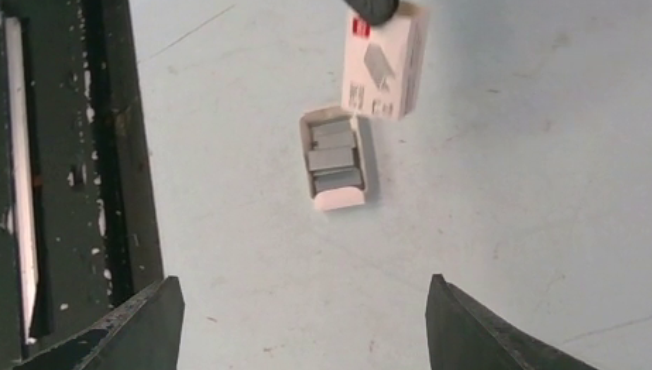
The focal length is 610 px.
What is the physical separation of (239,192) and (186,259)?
0.052 meters

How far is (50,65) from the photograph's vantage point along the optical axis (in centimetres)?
42.2

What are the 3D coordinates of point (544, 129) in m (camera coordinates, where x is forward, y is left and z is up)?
(0.362, -0.127, 0.032)

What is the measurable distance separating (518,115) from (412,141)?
6.4 cm

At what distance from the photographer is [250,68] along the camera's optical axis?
40.1 cm

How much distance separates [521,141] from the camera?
0.362m

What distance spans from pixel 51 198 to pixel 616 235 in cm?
34.3

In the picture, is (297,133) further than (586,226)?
Yes

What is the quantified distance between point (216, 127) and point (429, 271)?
162mm

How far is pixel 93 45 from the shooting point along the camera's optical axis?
0.429 metres

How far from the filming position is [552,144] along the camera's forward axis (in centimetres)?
35.8

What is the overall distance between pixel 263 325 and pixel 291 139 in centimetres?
11.6

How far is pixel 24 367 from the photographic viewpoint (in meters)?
0.087

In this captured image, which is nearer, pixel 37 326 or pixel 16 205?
pixel 37 326

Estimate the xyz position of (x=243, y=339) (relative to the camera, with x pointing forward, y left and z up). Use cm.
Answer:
(34.7, 4.8, -9.0)

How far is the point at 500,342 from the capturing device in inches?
3.98

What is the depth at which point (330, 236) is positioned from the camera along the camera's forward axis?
0.359m

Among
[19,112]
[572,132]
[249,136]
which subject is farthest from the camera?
[19,112]

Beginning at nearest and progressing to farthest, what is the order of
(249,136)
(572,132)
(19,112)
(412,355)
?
(412,355) < (572,132) < (249,136) < (19,112)

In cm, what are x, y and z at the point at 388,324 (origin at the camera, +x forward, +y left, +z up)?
(33.9, -3.5, -7.8)

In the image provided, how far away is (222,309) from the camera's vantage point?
1.163 feet

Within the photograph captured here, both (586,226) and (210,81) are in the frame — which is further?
(210,81)
